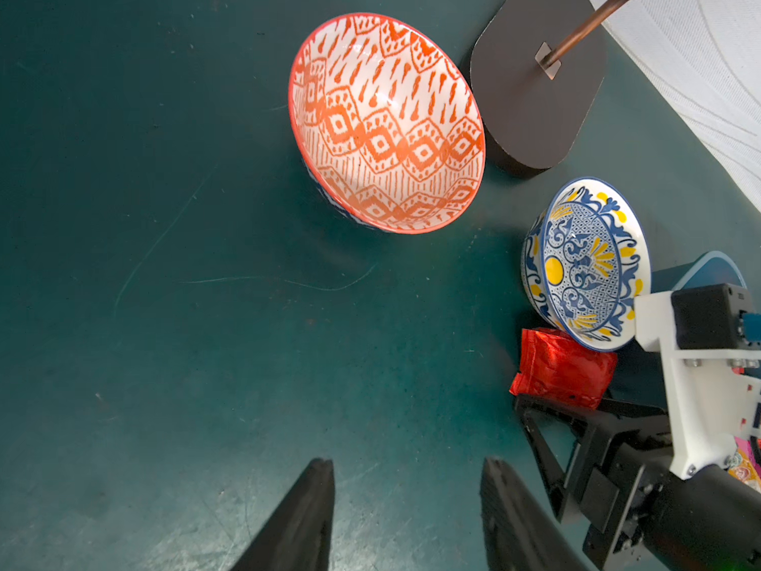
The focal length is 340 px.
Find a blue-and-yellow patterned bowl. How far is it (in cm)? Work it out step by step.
Pixel: (584, 248)
Edges: (554, 326), (629, 209)
Span in pixels = √((629 - 554)² + (326 - 209)²) = 139 px
Actual span ≈ 11.2 cm
Depth = focal length · actual span / span in pixels = 340 · 11.2 / 139 = 27.4 cm
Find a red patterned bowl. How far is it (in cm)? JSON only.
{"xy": [386, 122], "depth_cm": 22.0}
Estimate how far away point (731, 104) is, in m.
0.413
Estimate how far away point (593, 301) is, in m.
0.277
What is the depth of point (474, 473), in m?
0.241
